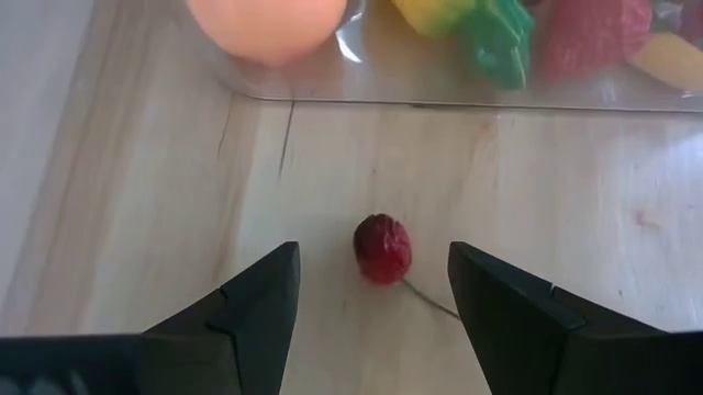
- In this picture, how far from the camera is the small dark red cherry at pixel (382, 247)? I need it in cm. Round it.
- 10cm or so.
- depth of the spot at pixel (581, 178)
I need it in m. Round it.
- I'd estimate 0.13m.
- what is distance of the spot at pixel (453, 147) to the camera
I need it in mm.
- I'd estimate 131mm.
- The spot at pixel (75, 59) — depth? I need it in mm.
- Its depth is about 136mm.
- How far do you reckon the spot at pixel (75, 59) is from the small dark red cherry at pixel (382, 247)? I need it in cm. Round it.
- ~14cm
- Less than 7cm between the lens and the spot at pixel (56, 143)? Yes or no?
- No
